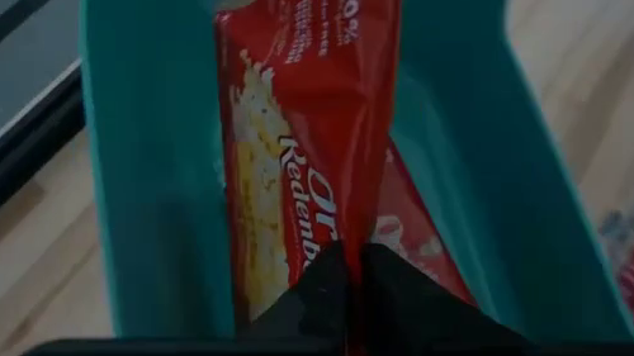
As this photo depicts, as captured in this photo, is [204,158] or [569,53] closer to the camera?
[204,158]

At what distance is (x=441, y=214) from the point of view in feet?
0.760

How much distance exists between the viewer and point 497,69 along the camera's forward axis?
20.4 cm

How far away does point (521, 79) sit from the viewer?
0.190m

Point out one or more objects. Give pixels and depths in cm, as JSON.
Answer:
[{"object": "basket", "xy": [142, 188], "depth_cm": 16.5}]

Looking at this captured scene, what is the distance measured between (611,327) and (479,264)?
0.230 ft

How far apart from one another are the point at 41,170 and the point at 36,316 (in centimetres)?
8.6

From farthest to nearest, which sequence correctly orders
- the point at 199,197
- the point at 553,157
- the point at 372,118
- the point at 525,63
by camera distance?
the point at 525,63
the point at 199,197
the point at 553,157
the point at 372,118

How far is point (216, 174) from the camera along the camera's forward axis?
22.9 cm

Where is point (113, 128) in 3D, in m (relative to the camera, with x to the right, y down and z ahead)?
(-0.073, -0.018, 0.147)

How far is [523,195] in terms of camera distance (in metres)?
0.198

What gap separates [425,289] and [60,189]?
0.245 m

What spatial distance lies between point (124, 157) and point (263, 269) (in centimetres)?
6.9

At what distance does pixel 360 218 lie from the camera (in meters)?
0.101

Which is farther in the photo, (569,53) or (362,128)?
(569,53)

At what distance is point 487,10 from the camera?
0.200 m

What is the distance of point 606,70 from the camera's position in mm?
281

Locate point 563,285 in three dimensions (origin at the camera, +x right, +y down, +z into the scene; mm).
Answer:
(111, 48, 181)
